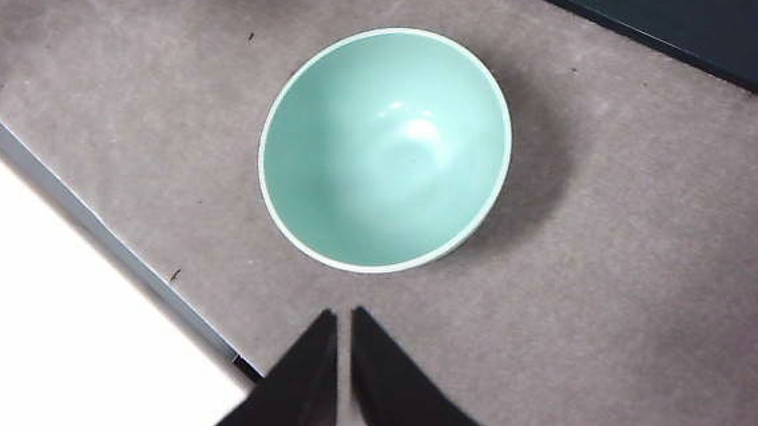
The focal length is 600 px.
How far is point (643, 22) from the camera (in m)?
0.306
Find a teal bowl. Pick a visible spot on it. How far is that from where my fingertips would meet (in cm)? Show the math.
Where the fingertips would meet: at (345, 328), depth ~ 12.3 cm
Teal bowl: at (385, 146), depth ~ 33.3 cm
Ahead = object depth - fingertip depth = 33.3 - 12.3 = 21.0 cm
Right of the fingertips ~ 2.4 cm
Down from the fingertips ~ -5.1 cm
Straight-line distance = sqrt(ahead**2 + right**2 + down**2) = sqrt(21.0**2 + 2.4**2 + (-5.1)**2) = 21.7 cm
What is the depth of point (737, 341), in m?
0.256
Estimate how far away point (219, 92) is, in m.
0.386
